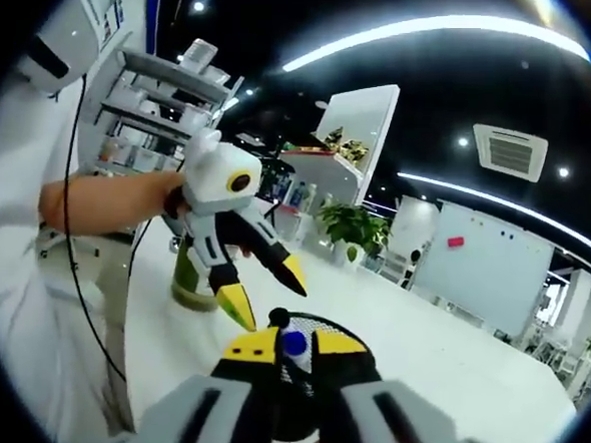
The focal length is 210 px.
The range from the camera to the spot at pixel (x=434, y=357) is 322 millimeters.
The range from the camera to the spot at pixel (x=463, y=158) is 2551 millimeters.
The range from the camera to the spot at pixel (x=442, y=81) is 1576 millimeters.
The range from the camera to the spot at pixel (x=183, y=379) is 135 millimeters.
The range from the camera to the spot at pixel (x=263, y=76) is 3044 millimeters.
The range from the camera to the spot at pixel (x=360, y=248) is 917 millimeters.
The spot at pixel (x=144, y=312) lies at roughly 194 millimeters from the camera.
